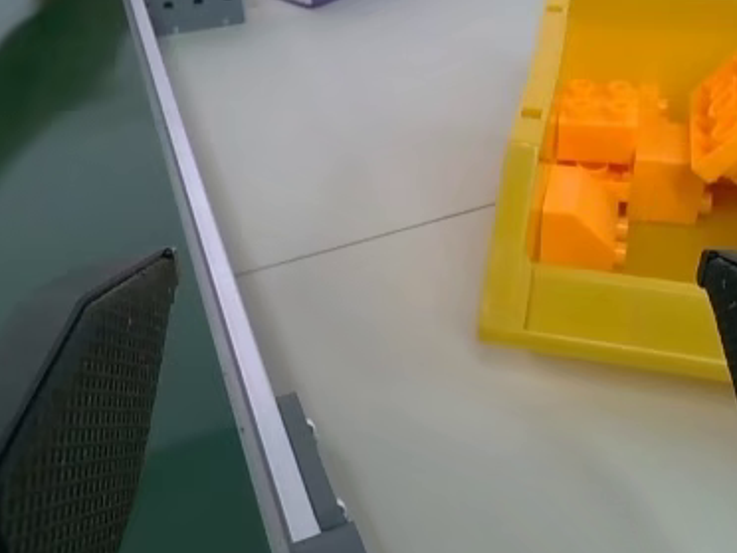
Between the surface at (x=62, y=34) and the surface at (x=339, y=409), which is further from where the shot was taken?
the surface at (x=62, y=34)
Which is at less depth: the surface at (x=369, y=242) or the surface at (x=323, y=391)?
the surface at (x=323, y=391)
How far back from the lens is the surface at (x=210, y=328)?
0.204m
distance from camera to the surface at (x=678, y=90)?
0.341m
